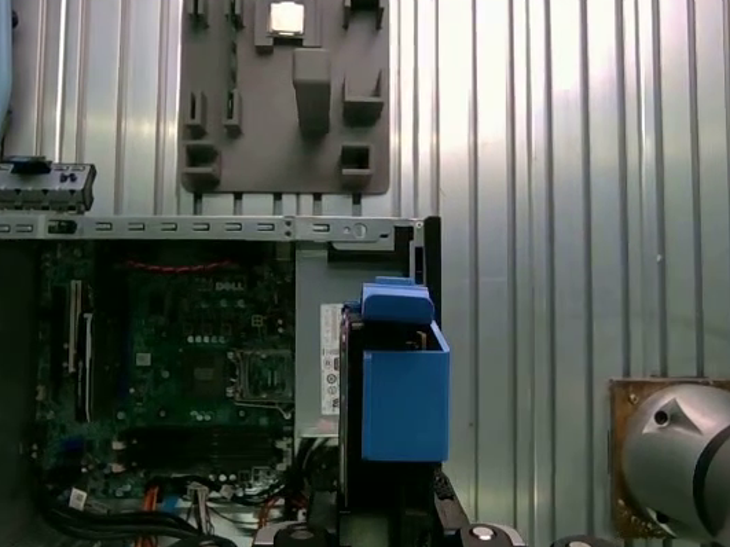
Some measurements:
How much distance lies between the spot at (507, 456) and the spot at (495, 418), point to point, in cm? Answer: Approx. 4.1 cm
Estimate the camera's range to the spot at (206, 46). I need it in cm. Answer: Approx. 53.7 cm
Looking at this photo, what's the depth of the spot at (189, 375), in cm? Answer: Approx. 51.1 cm
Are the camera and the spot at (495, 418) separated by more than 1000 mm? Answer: No
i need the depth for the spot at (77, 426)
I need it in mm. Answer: Approx. 502 mm
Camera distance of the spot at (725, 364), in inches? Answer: Approx. 22.5 in
